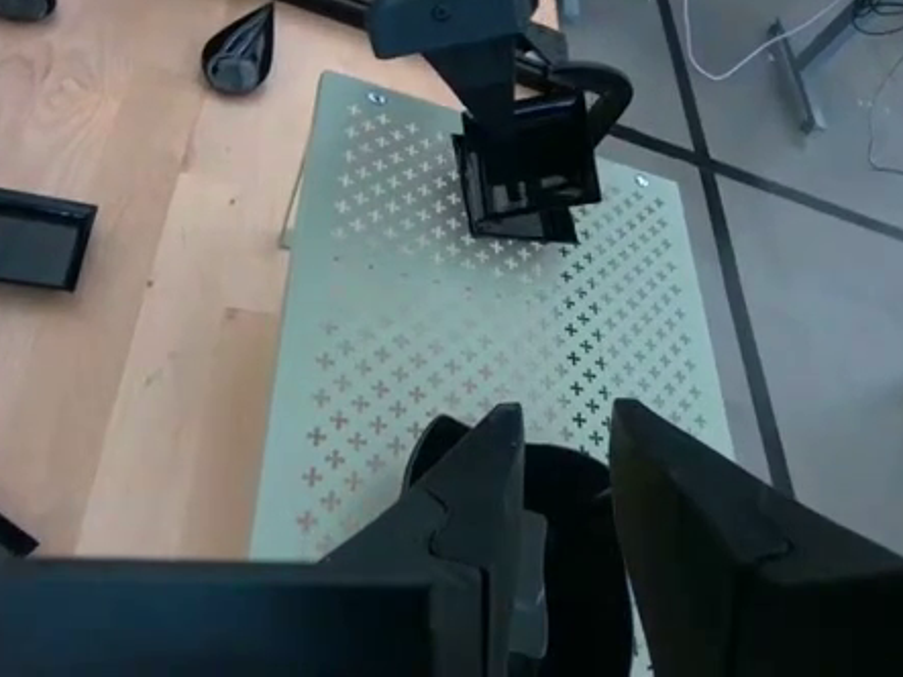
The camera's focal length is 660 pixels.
The depth of the square glossy black mini plate located at <19, 245> is 14.9 inches.
Measured sideways from the fingers, the position of the square glossy black mini plate located at <19, 245> is 11.2 inches to the left.
